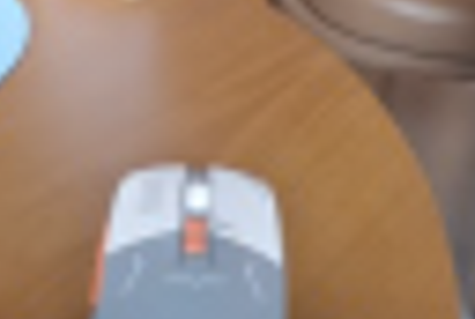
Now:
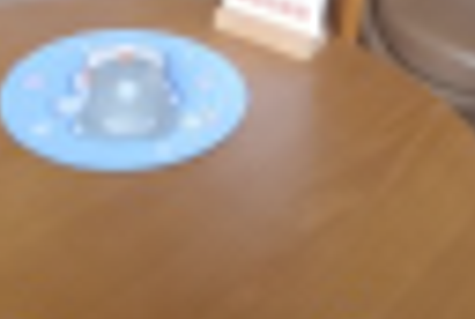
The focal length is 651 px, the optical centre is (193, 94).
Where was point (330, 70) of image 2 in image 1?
[168, 9]
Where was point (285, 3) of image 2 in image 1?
out of view
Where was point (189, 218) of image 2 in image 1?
out of view
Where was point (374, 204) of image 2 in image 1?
hidden
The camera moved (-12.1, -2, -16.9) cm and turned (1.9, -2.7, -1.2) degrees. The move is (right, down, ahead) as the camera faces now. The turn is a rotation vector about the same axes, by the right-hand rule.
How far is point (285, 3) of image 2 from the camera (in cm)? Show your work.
In image 1: out of view, so can't triangulate
Depth by eye: about 59.8 cm
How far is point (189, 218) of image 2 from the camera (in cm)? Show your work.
In image 1: out of view, so can't triangulate
Depth by eye: about 41.6 cm
